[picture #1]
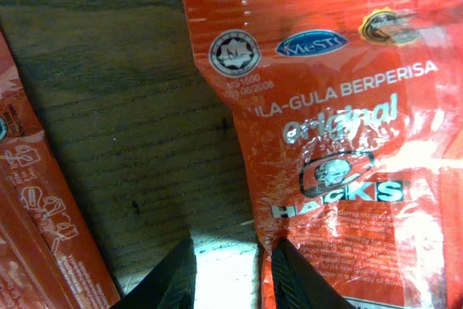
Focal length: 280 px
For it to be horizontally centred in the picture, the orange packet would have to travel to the right.
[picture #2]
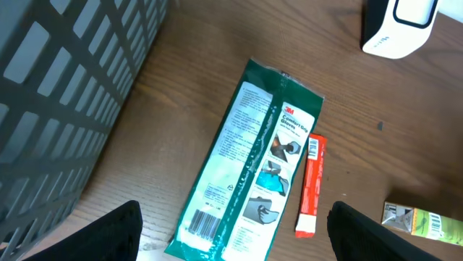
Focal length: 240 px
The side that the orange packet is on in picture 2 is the right.
